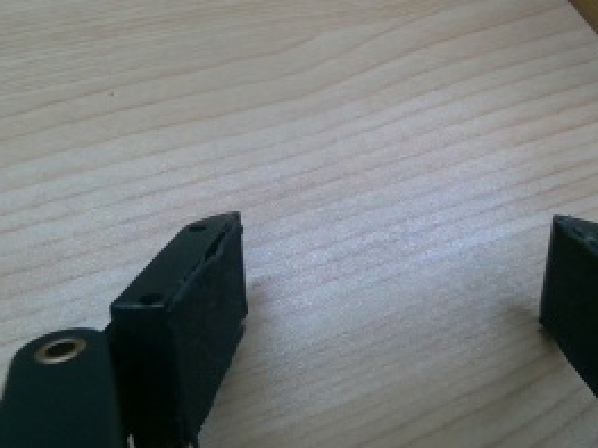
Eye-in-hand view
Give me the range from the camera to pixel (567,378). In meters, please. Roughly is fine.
0.10 meters
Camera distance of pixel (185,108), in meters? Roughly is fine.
0.14 meters
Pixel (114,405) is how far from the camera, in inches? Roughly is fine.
2 inches
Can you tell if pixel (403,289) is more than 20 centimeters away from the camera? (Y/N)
N
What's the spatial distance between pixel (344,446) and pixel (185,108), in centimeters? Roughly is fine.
9 centimeters
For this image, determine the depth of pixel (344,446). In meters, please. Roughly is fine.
0.09 meters
